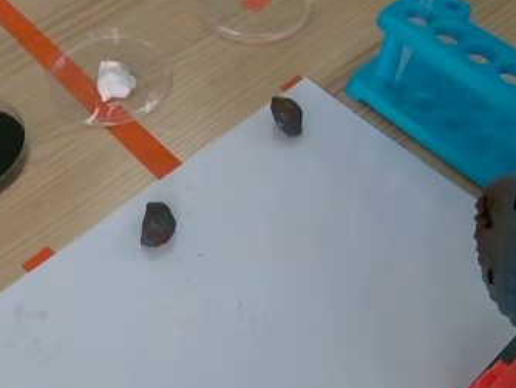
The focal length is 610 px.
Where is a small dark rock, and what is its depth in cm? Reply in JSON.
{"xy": [158, 221], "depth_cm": 35.7}
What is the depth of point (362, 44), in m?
0.459
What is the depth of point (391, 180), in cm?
38.9
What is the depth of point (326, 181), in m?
0.390
